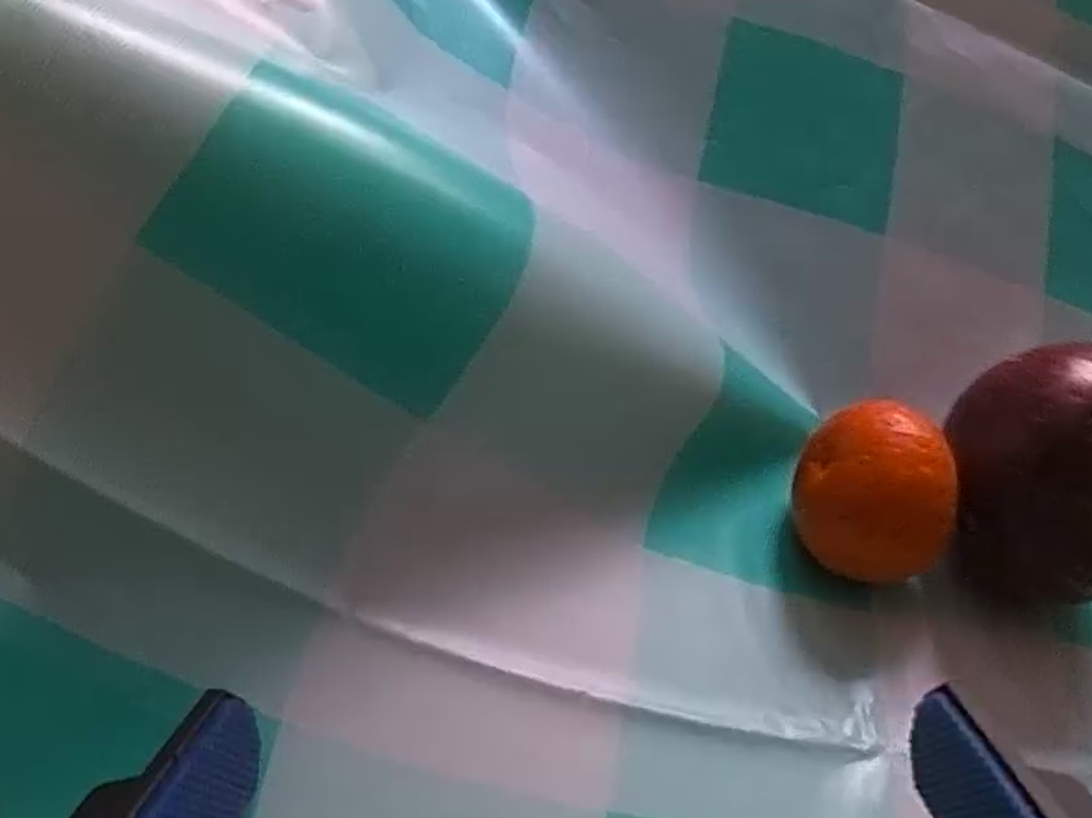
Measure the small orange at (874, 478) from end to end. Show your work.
True size: about 4.0 cm
Edges: (874, 400), (874, 583)
Size in pixels = 583 - 400 = 183 px
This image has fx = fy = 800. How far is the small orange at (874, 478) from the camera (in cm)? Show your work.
Distance = focal length * true size / size in pixels = 800 * 4.0 / 183 = 17.5 cm
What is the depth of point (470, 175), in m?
0.135
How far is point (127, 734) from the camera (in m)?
0.105
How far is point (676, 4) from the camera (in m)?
0.204
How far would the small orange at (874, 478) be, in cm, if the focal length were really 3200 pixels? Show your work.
Distance = focal length * true size / size in pixels = 3200 * 4.0 / 183 = 69.9 cm
